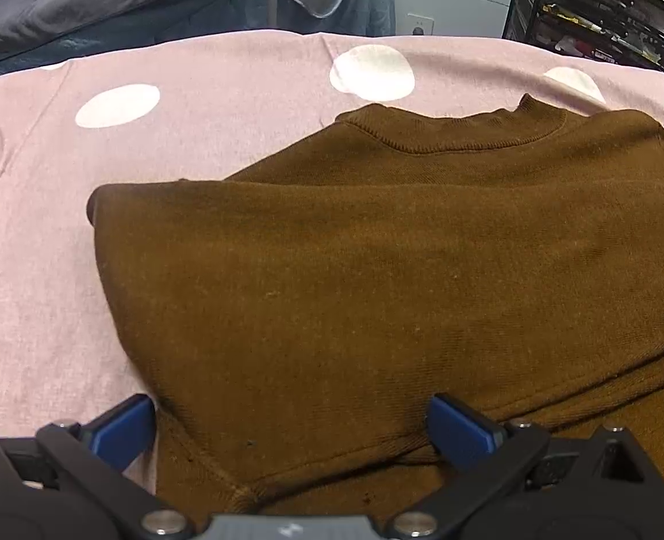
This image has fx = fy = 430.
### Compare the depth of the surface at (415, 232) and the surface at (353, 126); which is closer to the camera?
The surface at (415, 232).

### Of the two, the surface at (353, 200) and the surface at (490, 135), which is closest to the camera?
The surface at (353, 200).

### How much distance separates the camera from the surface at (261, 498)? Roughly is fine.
Approx. 11 cm.

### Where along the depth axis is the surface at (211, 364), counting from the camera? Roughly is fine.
Approx. 13 cm.

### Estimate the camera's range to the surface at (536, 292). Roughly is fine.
Approx. 17 cm.

